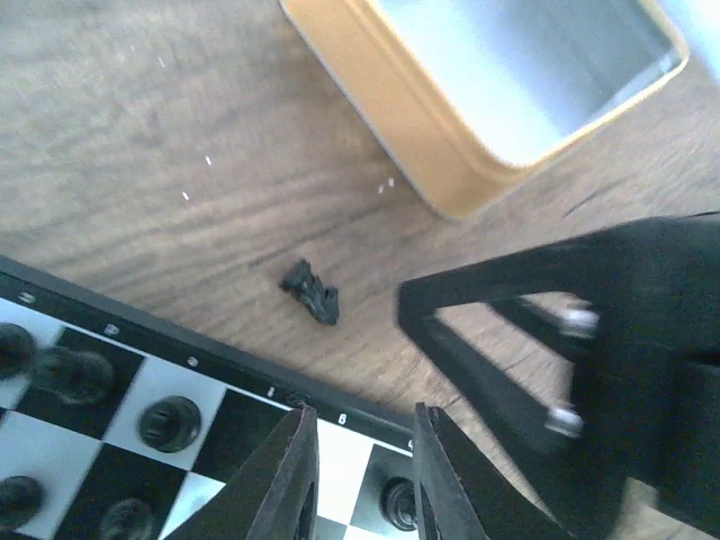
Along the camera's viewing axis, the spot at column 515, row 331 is 23.7 cm out.
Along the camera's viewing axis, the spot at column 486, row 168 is 19.9 cm out.
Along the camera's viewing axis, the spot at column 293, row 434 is 7.9 cm out.
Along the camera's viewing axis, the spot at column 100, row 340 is 16.3 cm out.
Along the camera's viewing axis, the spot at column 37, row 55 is 20.7 cm out.
